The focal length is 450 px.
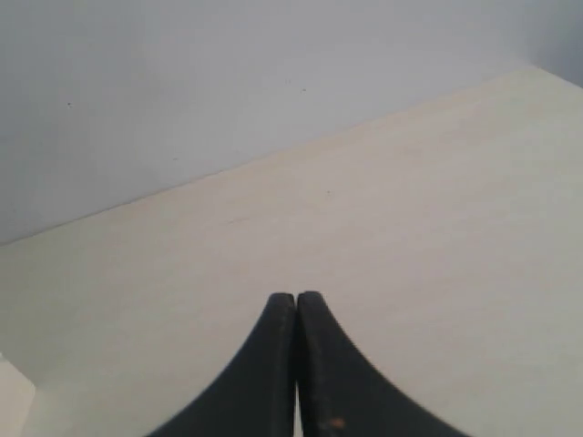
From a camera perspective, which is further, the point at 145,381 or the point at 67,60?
the point at 67,60

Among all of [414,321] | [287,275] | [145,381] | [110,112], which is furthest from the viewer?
[110,112]

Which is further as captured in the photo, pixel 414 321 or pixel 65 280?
pixel 65 280

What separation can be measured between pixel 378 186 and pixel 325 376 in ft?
1.560

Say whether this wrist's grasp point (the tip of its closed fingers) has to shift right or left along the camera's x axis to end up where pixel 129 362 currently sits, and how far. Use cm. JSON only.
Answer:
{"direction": "left", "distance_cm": 15.4}

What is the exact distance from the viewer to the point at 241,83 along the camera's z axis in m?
0.617

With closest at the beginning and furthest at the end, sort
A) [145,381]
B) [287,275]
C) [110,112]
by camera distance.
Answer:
[145,381], [287,275], [110,112]

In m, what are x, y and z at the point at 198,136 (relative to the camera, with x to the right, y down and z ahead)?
(-0.134, -0.095, 0.652)

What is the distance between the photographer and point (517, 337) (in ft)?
1.106

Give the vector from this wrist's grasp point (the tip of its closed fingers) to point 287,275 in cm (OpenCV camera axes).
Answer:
(-0.5, 4.2, 34.1)

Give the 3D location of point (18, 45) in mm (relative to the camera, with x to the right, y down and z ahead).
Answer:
(-330, -189, 550)

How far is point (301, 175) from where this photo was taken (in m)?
0.610

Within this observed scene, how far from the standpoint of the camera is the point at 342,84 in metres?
0.640

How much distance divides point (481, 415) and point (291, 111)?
462 mm

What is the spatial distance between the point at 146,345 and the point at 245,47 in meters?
0.383

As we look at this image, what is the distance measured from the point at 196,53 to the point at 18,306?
0.386 m

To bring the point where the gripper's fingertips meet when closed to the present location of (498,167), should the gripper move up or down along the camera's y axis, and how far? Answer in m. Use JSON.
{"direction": "up", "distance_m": 0.072}

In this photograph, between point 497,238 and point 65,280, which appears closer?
point 497,238

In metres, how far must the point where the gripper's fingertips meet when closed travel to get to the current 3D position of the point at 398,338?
0.272

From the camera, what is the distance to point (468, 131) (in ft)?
1.901

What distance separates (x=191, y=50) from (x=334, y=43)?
189 millimetres

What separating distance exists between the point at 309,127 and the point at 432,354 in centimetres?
40.5

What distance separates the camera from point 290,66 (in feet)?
2.012

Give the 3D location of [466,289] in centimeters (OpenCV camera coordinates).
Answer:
(15.0, 7.5, 38.5)

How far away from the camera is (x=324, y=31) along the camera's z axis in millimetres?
595

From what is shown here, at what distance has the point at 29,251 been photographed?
0.655 meters

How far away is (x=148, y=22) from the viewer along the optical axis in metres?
0.557
